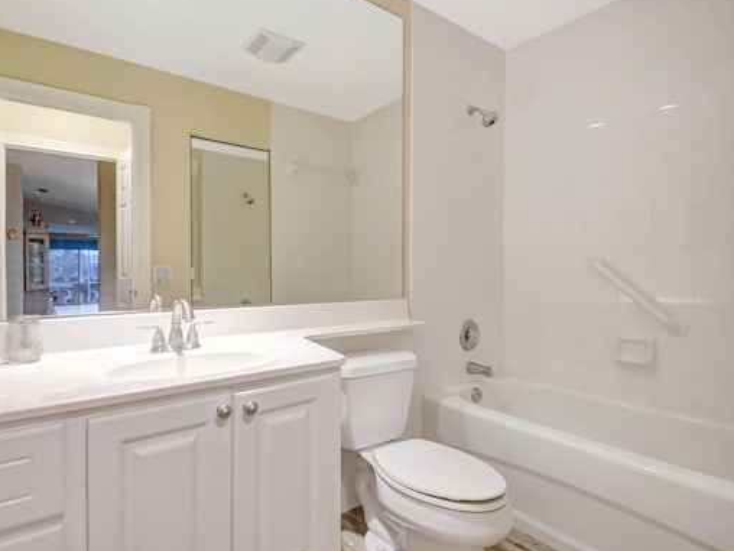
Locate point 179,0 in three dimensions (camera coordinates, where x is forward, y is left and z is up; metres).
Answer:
(1.41, 0.66, 0.97)

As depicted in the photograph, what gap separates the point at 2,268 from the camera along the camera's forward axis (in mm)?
1133

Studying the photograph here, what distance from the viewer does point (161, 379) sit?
959mm

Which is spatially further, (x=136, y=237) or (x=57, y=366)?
(x=136, y=237)

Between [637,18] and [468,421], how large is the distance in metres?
1.99

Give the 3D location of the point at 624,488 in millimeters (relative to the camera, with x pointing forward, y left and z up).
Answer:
(1411, -853, -706)

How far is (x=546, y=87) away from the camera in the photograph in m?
2.26

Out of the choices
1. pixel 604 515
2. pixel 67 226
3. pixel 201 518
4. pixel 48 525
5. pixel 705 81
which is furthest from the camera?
pixel 705 81

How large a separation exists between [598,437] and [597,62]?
5.96 ft

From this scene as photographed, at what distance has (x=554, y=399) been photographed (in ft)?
7.15

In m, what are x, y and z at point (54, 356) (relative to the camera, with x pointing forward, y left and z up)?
(1.14, 0.92, -0.24)

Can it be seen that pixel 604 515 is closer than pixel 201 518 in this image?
No

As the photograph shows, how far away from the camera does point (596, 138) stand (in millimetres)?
2090

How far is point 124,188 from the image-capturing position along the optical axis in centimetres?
132

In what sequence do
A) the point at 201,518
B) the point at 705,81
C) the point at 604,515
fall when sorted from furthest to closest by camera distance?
the point at 705,81
the point at 604,515
the point at 201,518

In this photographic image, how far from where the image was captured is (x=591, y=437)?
203cm

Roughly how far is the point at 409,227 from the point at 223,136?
93cm

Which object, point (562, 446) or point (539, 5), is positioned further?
point (539, 5)

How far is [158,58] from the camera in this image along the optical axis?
1.38 meters

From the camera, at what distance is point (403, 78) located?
1955mm

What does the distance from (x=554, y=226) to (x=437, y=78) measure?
38.8 inches

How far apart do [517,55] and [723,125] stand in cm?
108

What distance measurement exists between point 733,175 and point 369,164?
1472 mm
